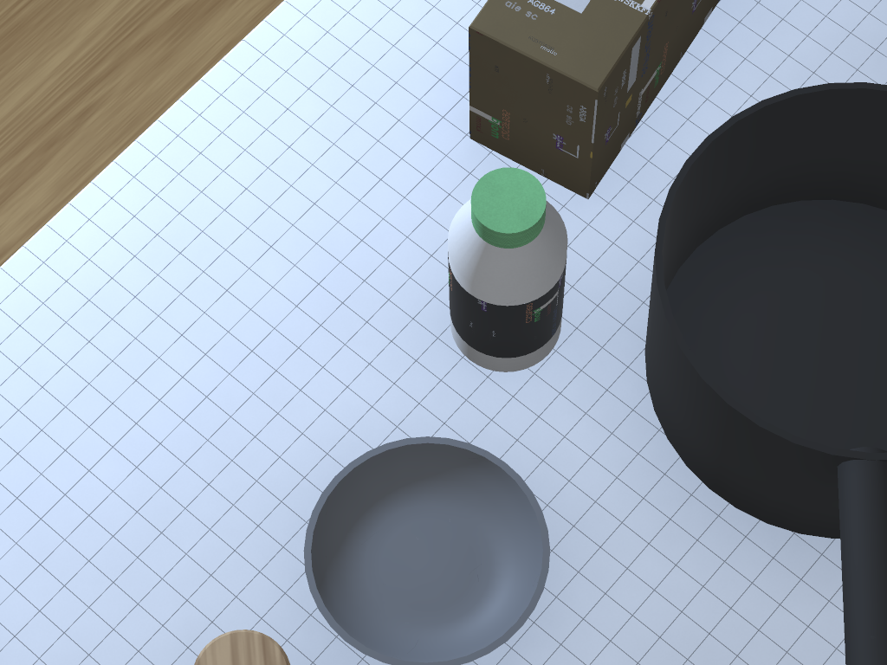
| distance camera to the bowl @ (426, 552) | 0.903 meters |
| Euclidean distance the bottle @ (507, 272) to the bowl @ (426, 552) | 0.127 meters |
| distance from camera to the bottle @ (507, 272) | 0.866 meters |
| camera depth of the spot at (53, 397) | 0.940 meters |
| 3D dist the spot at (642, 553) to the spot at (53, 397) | 0.266 meters |
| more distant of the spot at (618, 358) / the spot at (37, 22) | the spot at (37, 22) |
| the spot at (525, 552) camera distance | 0.894 meters |
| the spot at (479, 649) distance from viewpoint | 0.866 meters |
